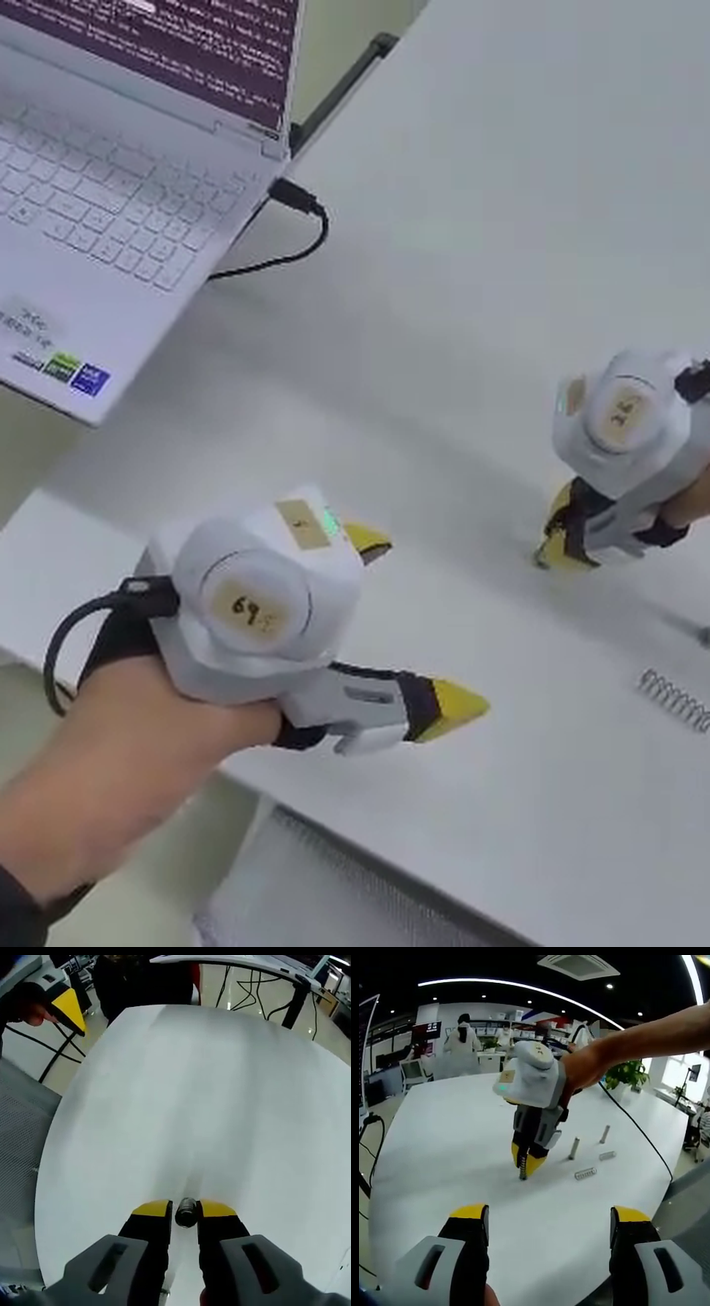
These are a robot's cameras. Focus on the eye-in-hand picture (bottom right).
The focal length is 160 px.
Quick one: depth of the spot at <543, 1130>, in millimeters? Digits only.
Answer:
222
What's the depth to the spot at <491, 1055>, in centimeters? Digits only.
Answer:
265
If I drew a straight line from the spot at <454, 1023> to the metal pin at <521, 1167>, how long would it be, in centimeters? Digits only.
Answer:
615
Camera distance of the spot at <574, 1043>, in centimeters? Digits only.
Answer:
142
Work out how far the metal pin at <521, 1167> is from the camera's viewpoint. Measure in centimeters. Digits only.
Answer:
27
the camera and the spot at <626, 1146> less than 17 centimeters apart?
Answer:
Nope.
